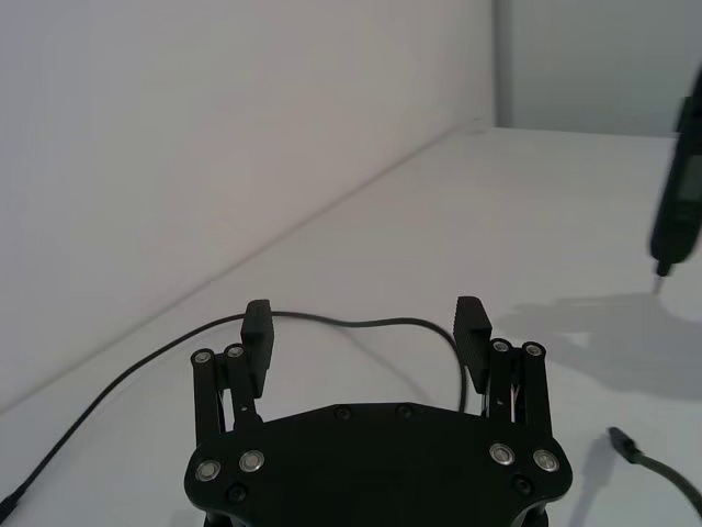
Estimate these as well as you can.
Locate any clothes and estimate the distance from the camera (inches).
no clothes in this image
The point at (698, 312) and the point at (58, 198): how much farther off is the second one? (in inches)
2.5 inches
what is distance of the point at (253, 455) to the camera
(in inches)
4.5 inches
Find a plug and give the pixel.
(622, 443)
